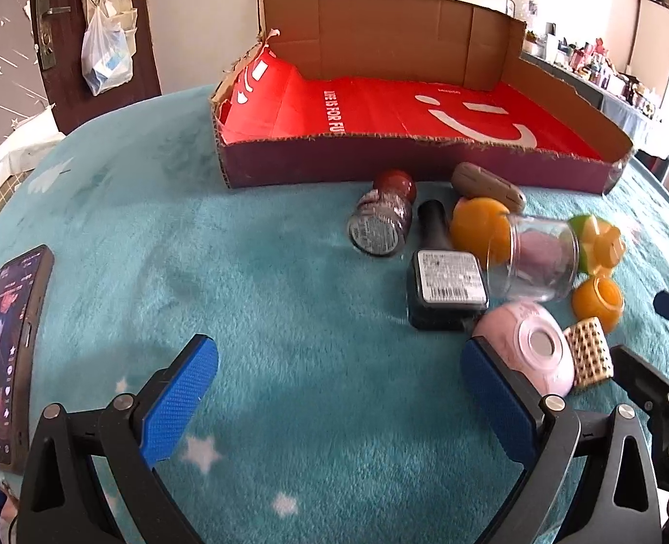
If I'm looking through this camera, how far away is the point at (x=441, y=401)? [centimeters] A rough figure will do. Roughly 11 centimetres.
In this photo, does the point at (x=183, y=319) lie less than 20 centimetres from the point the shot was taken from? Yep
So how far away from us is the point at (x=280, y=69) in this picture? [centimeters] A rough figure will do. Roughly 29 centimetres from the viewpoint.
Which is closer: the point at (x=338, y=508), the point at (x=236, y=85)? That would be the point at (x=338, y=508).
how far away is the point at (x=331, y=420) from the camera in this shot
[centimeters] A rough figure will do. Approximately 10 centimetres.
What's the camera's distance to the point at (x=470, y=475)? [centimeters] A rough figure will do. Maybe 9 centimetres.
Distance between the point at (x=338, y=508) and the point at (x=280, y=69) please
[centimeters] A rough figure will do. 39 centimetres
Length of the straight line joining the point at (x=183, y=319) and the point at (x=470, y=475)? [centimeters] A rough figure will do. Roughly 14 centimetres in a straight line.
